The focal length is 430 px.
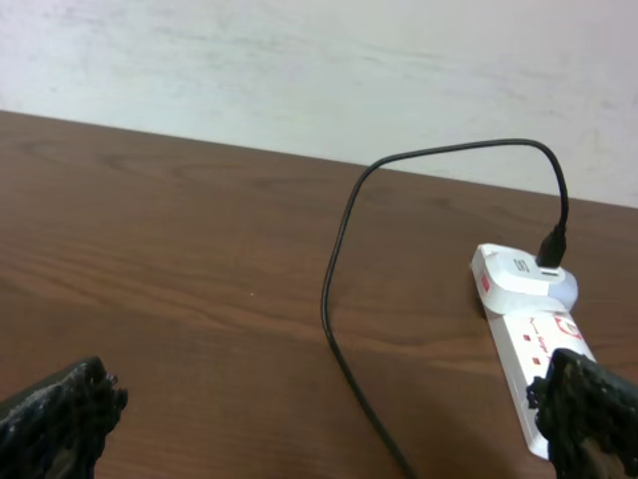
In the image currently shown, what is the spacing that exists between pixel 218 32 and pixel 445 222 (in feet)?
1.22

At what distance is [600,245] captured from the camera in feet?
1.65

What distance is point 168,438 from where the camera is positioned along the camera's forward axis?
24.9 centimetres

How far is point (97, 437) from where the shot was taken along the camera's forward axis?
9.0 cm

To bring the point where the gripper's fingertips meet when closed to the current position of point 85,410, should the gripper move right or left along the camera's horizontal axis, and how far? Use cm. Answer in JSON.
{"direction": "left", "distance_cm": 4.6}

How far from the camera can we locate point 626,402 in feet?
0.23

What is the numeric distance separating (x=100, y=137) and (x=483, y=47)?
526 mm

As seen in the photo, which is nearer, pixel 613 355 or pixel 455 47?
pixel 613 355

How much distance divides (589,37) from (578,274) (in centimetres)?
27.9

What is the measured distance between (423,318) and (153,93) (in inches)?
19.09

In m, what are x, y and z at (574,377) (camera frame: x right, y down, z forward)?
(0.048, 0.026, 0.080)

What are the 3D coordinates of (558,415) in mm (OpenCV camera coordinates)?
(45, 33, 81)

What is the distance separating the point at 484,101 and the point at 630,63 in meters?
0.17

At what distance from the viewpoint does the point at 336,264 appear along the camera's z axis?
0.41 m

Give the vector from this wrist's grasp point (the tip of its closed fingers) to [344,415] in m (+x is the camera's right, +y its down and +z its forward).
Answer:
(0.017, 0.078, 0.179)

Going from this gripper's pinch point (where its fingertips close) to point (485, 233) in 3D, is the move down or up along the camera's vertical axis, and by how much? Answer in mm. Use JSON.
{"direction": "up", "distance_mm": 41}

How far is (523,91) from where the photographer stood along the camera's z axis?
53.7 centimetres

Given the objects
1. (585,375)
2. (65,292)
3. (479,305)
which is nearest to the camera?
(585,375)

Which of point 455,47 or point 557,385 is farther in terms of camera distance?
point 455,47

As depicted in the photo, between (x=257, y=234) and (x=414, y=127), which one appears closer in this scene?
(x=257, y=234)

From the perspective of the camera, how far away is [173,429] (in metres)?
0.26

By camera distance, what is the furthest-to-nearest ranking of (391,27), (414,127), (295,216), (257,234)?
(414,127) > (391,27) > (295,216) > (257,234)

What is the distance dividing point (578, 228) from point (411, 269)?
26.4 cm

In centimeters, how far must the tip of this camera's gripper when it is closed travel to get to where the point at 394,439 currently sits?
19.6

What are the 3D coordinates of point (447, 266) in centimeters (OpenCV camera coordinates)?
(12.5, 2.7, 42.0)

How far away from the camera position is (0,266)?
14.20 inches

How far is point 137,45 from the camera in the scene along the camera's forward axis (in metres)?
0.57
